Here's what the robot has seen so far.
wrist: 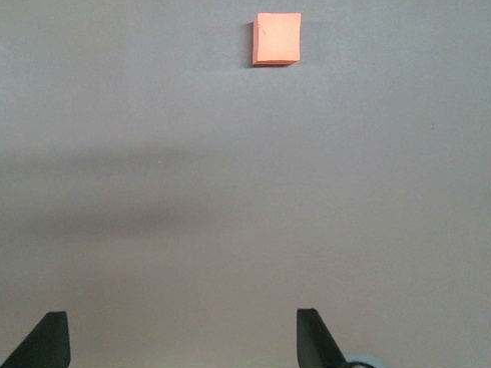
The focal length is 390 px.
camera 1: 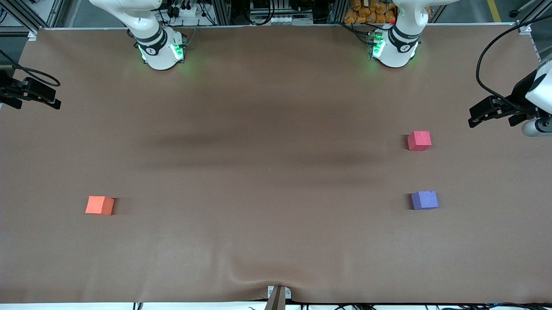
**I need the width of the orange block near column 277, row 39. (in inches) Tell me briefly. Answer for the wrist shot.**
I'd put it at 2.6in.

